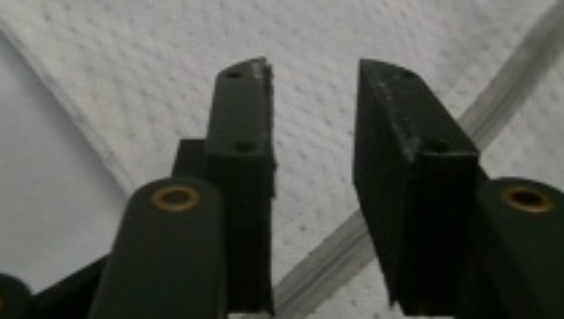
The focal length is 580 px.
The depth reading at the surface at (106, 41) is 15.6 cm.
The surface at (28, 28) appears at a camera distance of 14.9 cm.
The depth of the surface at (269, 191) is 8.3 cm.
